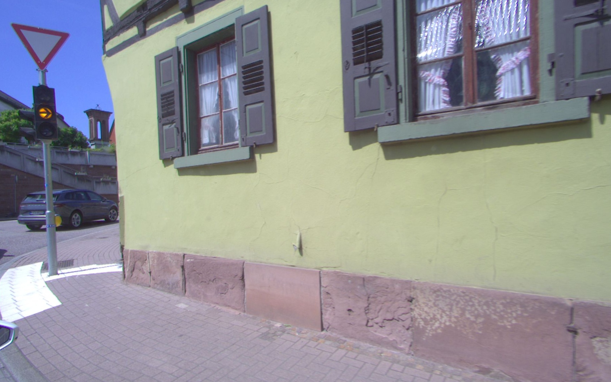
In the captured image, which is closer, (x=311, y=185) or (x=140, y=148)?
(x=311, y=185)

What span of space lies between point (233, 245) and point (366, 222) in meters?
1.76

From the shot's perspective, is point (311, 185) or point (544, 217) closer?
point (544, 217)

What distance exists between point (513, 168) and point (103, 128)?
4121 cm

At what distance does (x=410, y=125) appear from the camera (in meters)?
2.68

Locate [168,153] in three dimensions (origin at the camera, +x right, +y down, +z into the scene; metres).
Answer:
(-1.84, -0.48, 4.47)

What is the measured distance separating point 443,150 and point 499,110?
1.56 feet

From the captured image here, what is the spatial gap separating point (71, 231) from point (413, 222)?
46.5 ft

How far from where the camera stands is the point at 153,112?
471cm

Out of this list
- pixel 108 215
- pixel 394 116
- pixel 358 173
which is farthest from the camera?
pixel 108 215

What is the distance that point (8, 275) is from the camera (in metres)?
6.34

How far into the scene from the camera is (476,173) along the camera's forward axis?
2.46 m

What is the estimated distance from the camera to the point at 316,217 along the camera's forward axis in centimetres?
325

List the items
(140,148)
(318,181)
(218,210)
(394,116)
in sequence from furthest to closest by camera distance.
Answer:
(140,148), (218,210), (318,181), (394,116)

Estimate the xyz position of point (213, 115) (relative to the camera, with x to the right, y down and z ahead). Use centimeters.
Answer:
(-118, -93, 428)

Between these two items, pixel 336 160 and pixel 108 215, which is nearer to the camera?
pixel 336 160

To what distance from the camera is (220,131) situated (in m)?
4.85

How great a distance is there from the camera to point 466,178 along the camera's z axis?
2.51 m

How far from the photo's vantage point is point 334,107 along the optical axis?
311cm

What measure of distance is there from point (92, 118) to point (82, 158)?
7616mm

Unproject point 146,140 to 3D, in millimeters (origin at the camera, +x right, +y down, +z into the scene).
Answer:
(-2295, -695, 4816)

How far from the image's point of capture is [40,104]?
5803 millimetres

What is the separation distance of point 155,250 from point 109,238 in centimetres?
670
